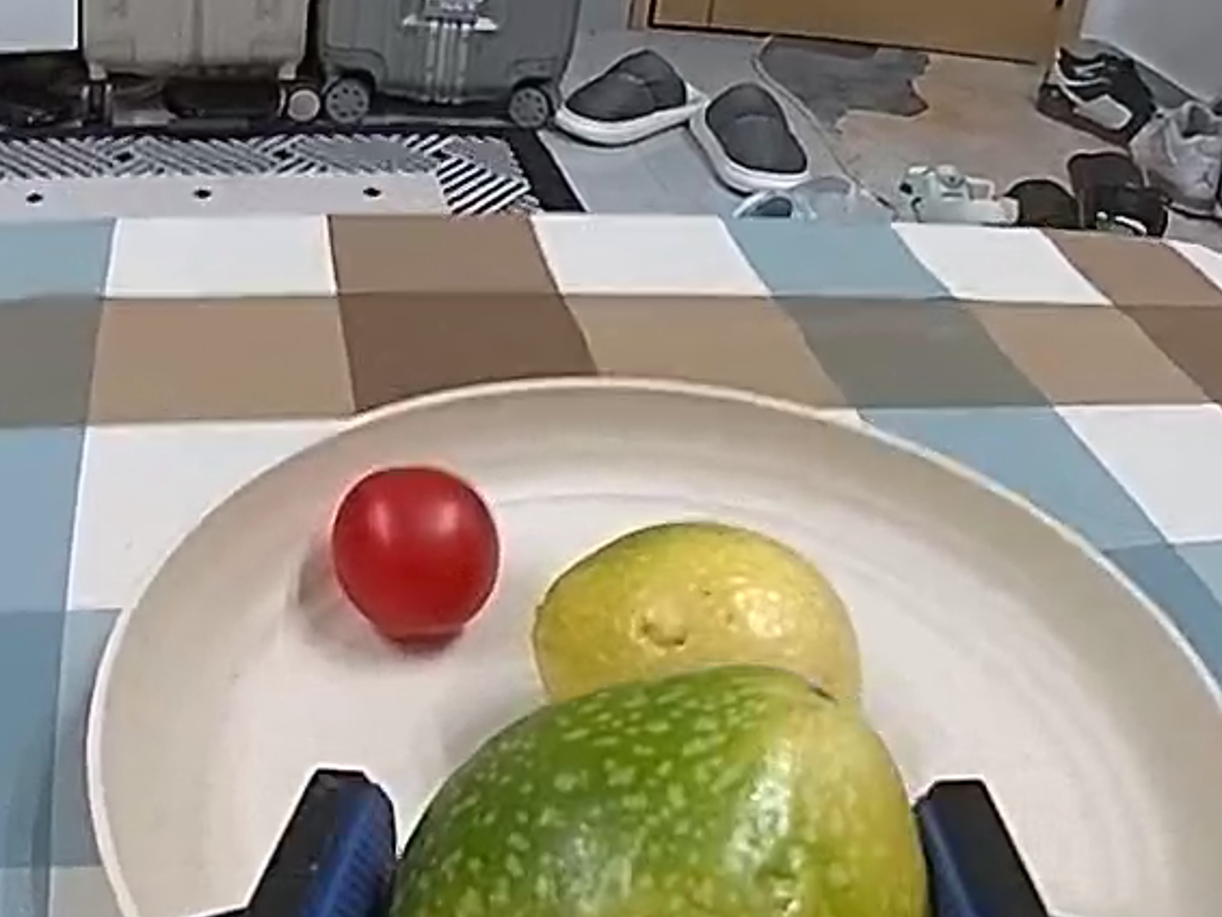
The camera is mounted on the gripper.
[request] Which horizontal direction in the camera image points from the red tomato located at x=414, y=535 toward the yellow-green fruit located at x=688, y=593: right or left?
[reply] Right.
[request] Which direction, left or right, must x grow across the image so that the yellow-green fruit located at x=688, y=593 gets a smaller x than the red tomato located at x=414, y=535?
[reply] Left.
